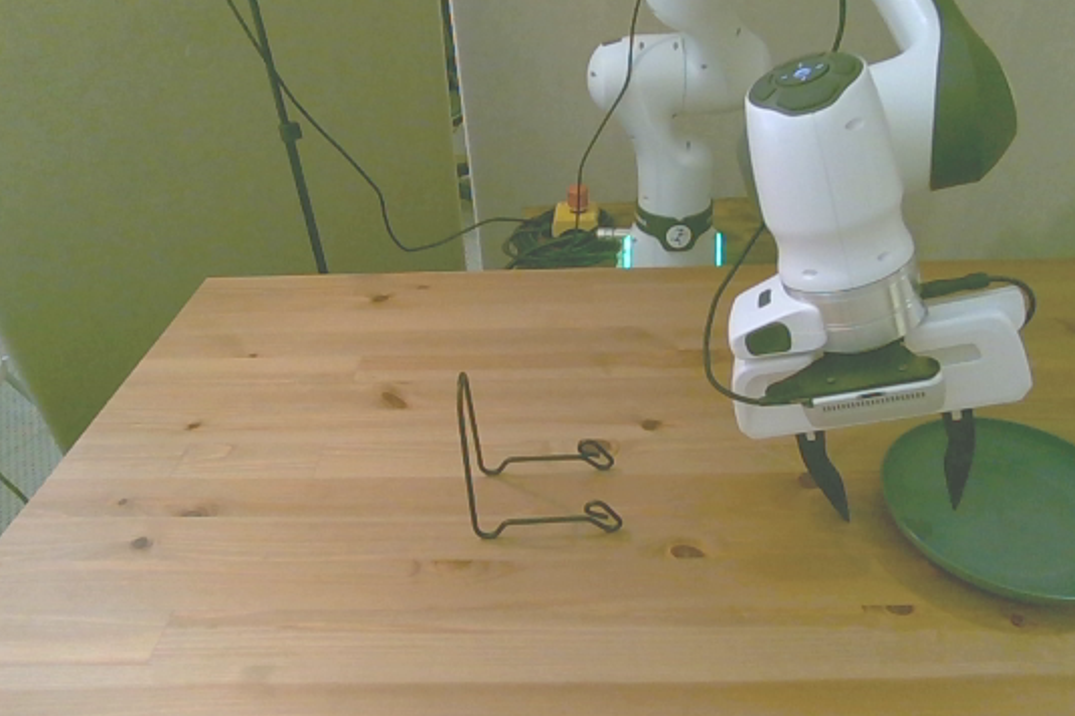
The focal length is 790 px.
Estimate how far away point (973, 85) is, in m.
0.500
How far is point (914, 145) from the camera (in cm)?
51.9
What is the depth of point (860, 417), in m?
0.562
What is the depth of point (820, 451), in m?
0.593
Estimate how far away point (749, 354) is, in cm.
54.3
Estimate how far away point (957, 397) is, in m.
0.535
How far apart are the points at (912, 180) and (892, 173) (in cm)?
8.1
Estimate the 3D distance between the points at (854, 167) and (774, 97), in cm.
6.3
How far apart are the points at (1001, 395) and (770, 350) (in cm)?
15.5
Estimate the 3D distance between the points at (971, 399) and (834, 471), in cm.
11.4
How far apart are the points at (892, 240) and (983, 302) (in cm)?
8.4
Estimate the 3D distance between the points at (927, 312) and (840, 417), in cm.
9.5
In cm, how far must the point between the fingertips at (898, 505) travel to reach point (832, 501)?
5.2
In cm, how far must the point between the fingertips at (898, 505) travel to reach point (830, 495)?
5.5
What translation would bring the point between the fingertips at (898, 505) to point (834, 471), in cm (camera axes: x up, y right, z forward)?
2.9, -5.5, -1.4
